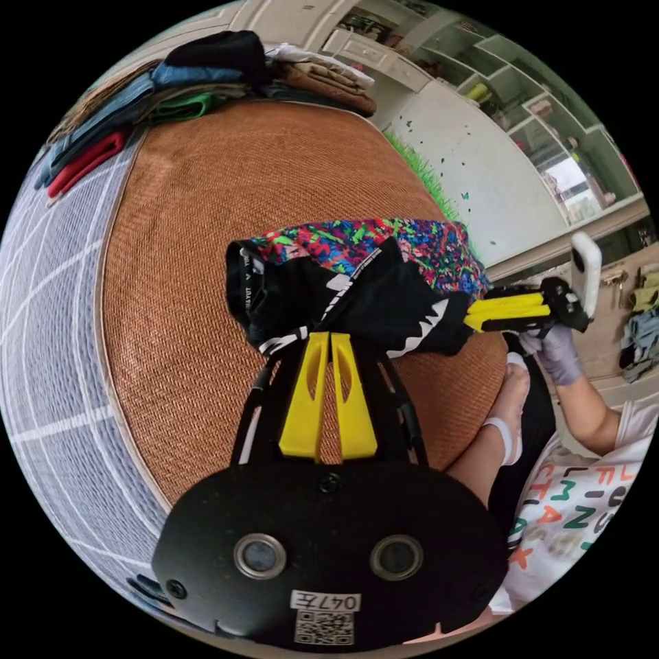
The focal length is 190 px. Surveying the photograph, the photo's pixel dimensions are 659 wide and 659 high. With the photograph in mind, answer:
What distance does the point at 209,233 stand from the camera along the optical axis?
27.1 cm

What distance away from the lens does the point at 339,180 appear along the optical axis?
1.357 ft

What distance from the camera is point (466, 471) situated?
0.341 meters

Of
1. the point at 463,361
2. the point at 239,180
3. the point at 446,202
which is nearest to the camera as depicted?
the point at 239,180

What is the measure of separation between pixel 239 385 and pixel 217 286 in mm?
153

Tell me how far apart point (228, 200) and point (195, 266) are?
0.530 feet

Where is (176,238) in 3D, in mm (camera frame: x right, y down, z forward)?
(-271, -169, 245)

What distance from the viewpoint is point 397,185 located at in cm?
51.7

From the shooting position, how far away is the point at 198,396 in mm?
225

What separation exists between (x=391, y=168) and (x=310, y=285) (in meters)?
0.653

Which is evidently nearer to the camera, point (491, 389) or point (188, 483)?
point (188, 483)

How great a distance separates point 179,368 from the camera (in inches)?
8.62

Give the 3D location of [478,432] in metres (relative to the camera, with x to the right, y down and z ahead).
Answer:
(0.448, 0.296, 0.442)

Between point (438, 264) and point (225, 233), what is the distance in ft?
1.610

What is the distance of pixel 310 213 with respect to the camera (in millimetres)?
357

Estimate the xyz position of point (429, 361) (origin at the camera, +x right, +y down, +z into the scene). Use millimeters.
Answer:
(213, 56, 388)

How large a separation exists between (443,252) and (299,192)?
407 millimetres

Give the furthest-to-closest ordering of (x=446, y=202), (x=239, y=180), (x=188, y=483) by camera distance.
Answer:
1. (x=446, y=202)
2. (x=239, y=180)
3. (x=188, y=483)

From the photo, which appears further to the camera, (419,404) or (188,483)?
(419,404)

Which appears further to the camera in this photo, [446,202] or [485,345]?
[446,202]

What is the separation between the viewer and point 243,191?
309 millimetres

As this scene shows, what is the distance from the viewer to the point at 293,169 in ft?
1.215

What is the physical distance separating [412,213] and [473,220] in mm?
1785
